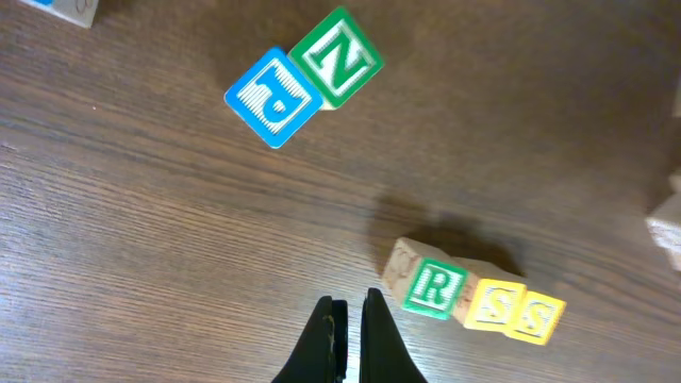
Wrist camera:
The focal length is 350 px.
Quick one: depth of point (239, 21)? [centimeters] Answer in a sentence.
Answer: Measured from the camera, point (239, 21) is 15.8 cm away.
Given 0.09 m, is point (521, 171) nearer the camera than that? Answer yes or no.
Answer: no
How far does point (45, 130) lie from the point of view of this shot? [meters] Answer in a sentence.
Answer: The distance between the lens and point (45, 130) is 0.148 m.
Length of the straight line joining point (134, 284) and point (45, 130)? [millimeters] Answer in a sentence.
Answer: Point (134, 284) and point (45, 130) sit about 80 mm from each other.
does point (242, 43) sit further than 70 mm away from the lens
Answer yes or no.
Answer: yes
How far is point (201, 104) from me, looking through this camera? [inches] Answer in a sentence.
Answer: Looking through the camera, point (201, 104) is about 6.3 in away.
